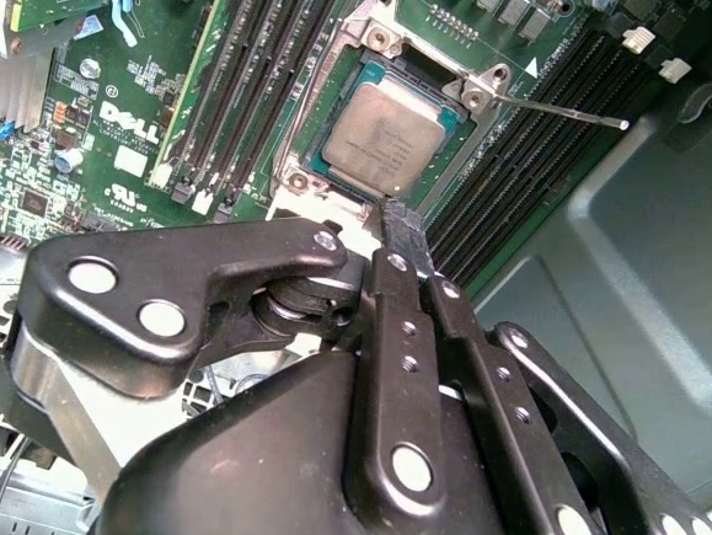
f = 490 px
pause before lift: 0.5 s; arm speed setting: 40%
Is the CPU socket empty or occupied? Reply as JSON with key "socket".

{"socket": "occupied"}

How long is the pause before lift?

0.5 s

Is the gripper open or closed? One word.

Closed

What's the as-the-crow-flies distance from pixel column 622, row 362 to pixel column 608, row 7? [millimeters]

132 millimetres

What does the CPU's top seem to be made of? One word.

Metal

